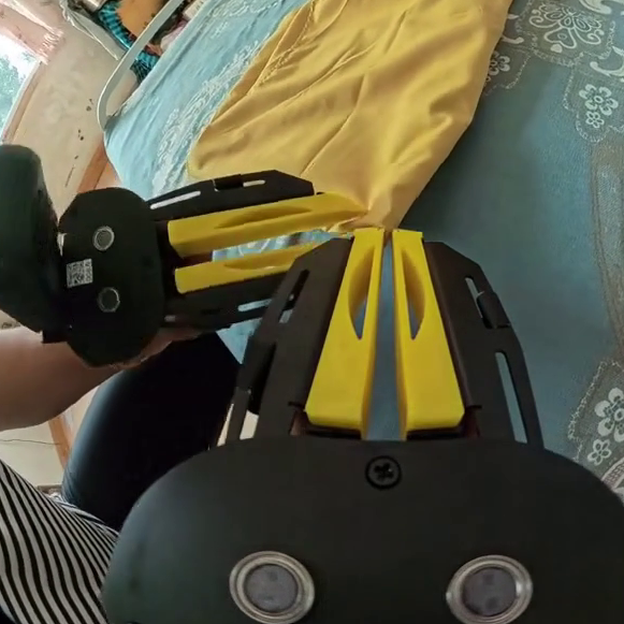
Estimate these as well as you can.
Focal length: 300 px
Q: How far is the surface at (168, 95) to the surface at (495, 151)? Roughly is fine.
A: roughly 70 cm
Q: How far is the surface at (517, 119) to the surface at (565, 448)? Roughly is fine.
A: roughly 27 cm
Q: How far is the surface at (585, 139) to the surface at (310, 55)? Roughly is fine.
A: roughly 35 cm
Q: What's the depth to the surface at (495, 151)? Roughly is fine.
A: roughly 19 cm
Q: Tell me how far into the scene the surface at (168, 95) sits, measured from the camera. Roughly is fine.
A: roughly 54 cm
